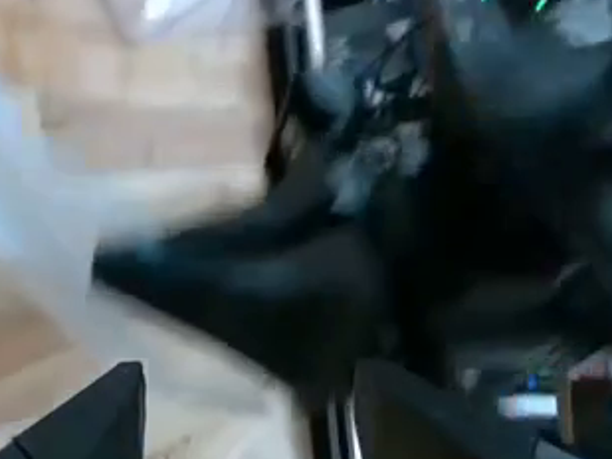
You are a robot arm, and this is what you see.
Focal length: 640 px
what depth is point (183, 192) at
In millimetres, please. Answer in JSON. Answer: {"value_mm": 434}
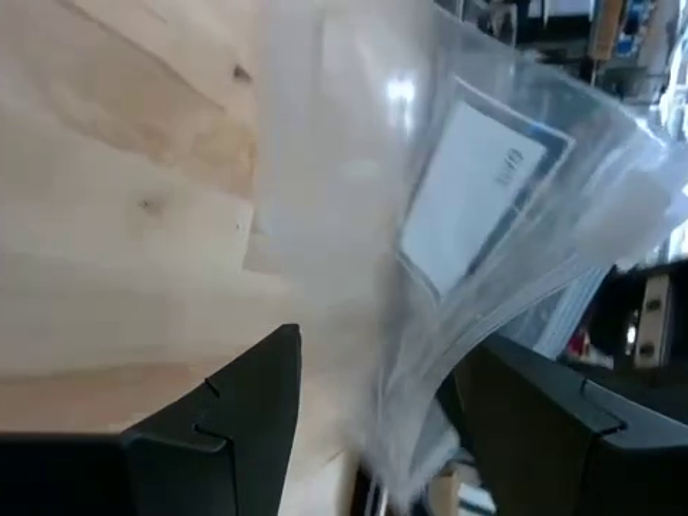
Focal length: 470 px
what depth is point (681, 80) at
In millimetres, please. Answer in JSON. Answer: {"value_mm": 3803}
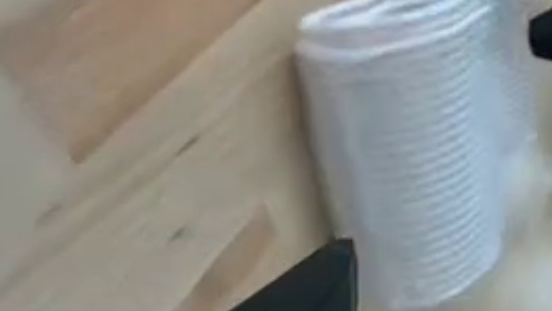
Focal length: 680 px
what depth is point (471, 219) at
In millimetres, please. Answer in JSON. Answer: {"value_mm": 194}
